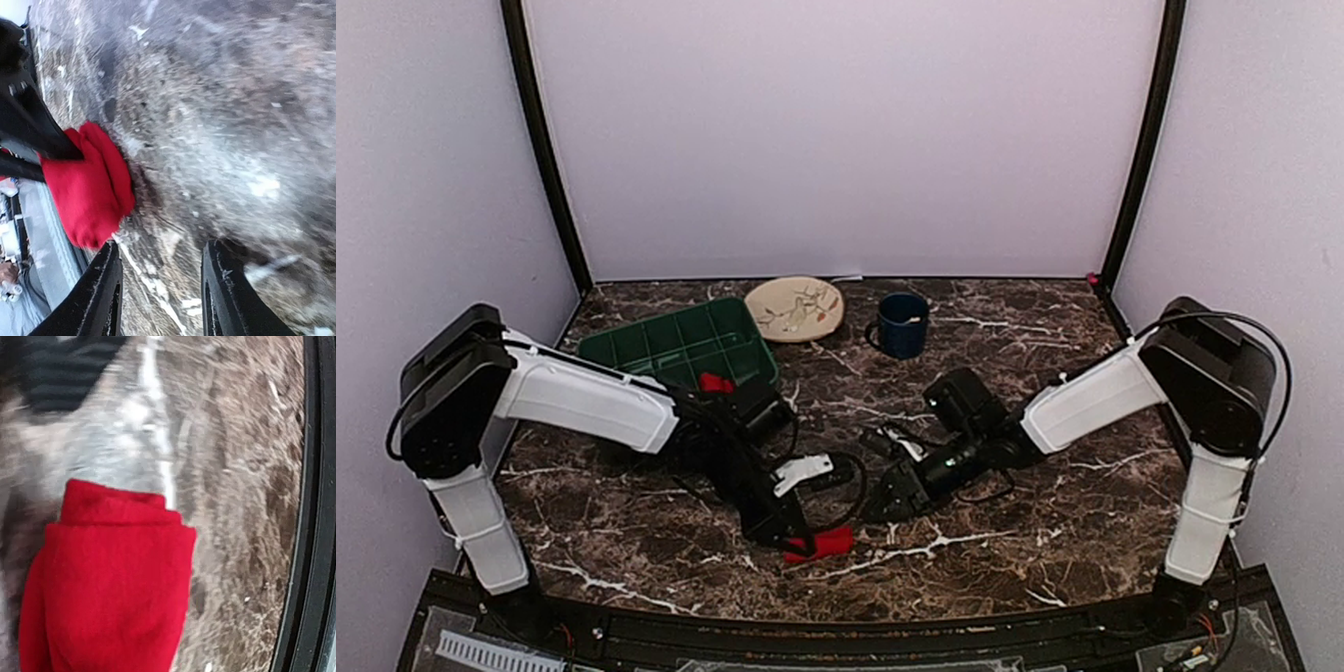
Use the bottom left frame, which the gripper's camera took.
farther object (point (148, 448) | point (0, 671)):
point (148, 448)
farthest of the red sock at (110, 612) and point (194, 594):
point (194, 594)
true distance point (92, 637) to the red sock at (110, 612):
7 mm
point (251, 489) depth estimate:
150 mm
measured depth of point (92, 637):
72 mm
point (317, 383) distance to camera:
195 mm
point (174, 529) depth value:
79 mm
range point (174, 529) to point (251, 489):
80 mm
